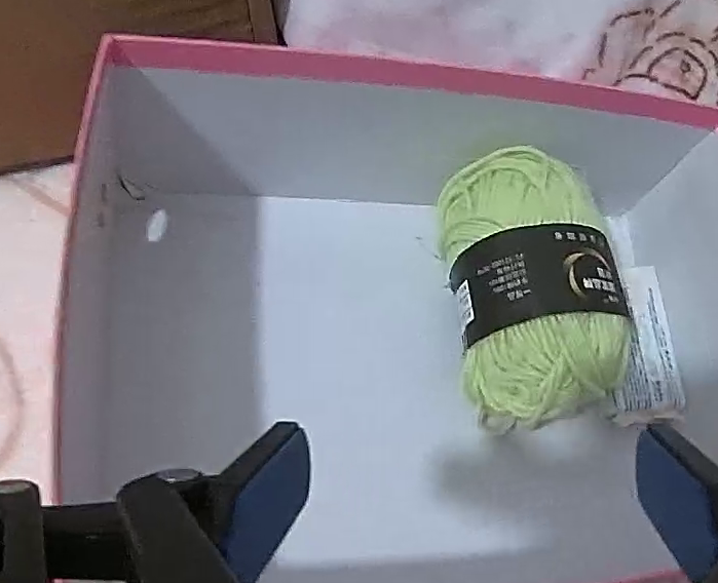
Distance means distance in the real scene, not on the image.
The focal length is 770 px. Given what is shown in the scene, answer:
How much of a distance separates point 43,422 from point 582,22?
0.328 metres

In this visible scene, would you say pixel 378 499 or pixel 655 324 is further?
pixel 655 324

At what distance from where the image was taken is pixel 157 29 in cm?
33.8

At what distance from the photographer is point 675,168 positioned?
1.331ft

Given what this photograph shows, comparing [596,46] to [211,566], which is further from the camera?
[596,46]

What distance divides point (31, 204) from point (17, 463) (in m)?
0.135

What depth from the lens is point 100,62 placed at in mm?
287

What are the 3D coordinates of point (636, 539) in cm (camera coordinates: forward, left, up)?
(37.5, -14.4, -13.4)

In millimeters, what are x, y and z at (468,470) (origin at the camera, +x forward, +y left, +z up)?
(376, -54, -90)

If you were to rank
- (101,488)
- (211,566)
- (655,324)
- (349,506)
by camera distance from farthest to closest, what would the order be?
(655,324) → (349,506) → (101,488) → (211,566)

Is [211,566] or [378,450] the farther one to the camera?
[378,450]

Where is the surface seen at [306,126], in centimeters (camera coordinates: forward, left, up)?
(35.7, 2.6, 7.7)

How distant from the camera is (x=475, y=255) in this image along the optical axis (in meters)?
0.365

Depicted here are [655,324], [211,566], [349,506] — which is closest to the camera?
[211,566]

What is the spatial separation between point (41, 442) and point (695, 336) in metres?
0.338

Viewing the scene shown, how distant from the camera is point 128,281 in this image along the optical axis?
0.377 meters

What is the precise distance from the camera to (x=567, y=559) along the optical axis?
0.364m

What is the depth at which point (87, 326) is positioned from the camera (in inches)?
11.60

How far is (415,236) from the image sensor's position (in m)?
0.424

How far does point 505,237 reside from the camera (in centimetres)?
35.8

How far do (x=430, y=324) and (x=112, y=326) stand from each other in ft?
0.540

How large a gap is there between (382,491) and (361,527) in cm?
2.1

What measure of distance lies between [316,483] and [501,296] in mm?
125
